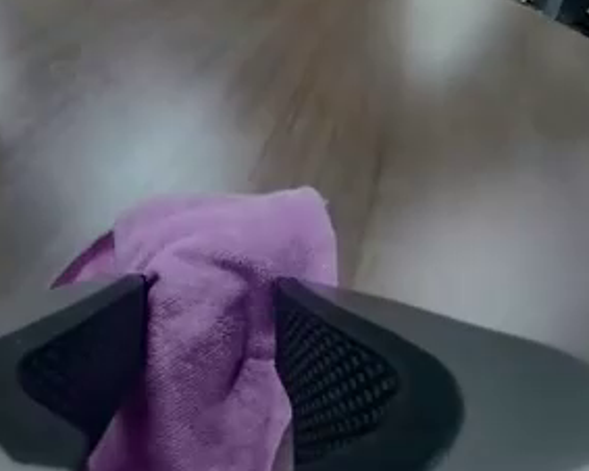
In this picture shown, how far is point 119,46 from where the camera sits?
20.3 cm

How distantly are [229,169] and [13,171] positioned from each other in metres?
0.14

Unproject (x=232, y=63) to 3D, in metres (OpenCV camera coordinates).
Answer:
(-0.045, -0.132, 0.217)

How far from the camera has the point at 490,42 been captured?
31.4 cm

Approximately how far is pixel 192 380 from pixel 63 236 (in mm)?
102

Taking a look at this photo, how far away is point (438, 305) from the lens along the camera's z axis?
0.17m

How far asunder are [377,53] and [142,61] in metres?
0.21

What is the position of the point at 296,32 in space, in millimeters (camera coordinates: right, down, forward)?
(10, -183, 252)

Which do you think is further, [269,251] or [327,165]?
[327,165]

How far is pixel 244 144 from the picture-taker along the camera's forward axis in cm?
18.6

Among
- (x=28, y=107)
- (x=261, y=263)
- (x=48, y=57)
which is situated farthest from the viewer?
(x=48, y=57)

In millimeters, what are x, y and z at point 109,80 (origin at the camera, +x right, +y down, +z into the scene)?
(-137, -110, 186)

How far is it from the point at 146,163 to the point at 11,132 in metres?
0.11

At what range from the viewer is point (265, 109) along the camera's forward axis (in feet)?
0.66

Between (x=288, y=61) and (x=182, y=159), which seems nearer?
(x=182, y=159)

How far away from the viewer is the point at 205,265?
0.10m

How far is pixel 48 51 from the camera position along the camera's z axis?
0.612 feet

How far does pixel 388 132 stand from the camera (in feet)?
0.70

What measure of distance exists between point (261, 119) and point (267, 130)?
0.01 metres

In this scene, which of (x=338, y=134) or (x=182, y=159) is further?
(x=338, y=134)

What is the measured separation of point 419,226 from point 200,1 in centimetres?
29.3

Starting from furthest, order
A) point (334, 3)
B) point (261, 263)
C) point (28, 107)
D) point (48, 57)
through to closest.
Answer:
point (334, 3)
point (48, 57)
point (28, 107)
point (261, 263)

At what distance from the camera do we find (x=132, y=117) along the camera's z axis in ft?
0.58
